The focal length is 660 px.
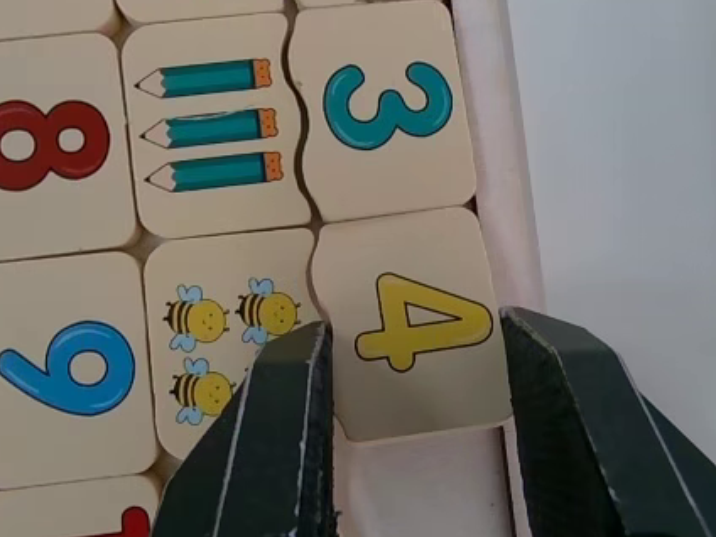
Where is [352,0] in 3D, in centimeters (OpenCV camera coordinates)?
(-0.1, -4.3, 10.9)

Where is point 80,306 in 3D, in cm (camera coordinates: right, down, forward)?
(-4.4, 0.6, 10.2)

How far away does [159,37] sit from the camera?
10.6 centimetres

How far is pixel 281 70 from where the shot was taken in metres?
0.11

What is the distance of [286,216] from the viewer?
105 millimetres

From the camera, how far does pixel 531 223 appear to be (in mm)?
109

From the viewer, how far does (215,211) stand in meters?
0.10

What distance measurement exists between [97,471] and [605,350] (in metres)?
0.08

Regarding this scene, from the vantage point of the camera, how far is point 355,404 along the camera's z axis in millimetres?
104

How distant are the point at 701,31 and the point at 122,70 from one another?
0.320 ft

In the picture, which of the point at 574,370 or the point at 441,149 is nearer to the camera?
the point at 574,370

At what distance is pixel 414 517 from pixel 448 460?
11mm

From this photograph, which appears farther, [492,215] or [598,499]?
[492,215]

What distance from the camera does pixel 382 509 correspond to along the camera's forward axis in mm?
104

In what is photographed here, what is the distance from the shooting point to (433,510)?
0.10 m

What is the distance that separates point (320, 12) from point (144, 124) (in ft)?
0.11

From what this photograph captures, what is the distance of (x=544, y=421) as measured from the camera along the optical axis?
0.263ft

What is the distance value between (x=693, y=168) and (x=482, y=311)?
4.4 cm

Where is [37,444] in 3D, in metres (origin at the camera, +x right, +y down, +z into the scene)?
(-0.050, 0.028, 0.101)

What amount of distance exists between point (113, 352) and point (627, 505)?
0.08 m

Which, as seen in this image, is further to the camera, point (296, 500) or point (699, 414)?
point (699, 414)
